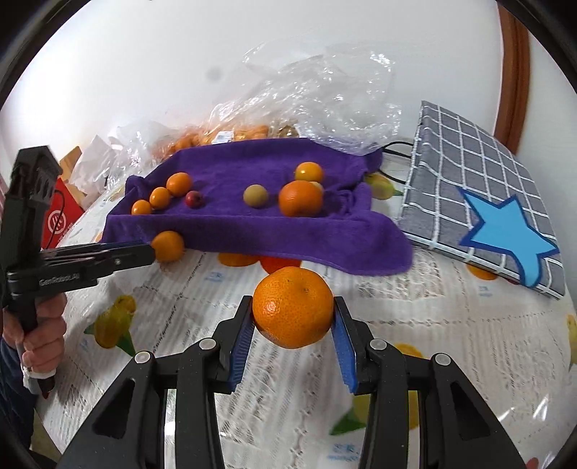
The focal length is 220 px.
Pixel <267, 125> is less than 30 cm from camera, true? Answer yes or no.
No

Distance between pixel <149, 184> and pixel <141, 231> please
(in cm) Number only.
12.5

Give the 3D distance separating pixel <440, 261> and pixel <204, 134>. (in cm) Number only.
51.3

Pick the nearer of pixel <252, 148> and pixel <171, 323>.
pixel <171, 323>

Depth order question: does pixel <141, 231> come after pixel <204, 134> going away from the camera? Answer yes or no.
No

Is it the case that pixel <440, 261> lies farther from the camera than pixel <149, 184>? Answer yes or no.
No

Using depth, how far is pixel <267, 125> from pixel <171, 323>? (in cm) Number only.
40.1

